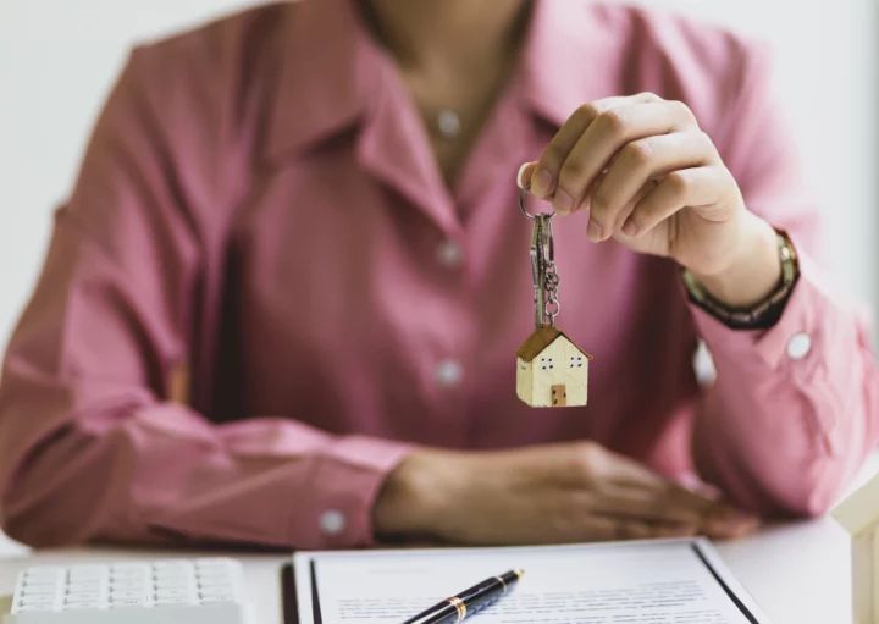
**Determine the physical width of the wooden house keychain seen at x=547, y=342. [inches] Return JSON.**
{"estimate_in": 1.1}

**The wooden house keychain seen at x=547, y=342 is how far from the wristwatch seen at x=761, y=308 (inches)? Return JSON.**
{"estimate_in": 6.0}

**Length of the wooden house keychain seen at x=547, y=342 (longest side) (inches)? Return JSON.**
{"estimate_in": 3.7}

